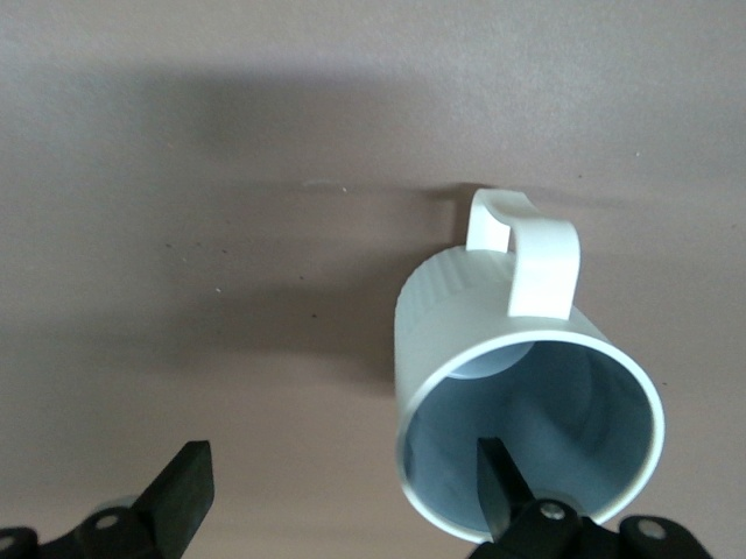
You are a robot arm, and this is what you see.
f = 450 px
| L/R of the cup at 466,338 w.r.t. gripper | right |
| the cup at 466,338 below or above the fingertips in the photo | above |
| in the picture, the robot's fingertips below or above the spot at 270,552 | above |
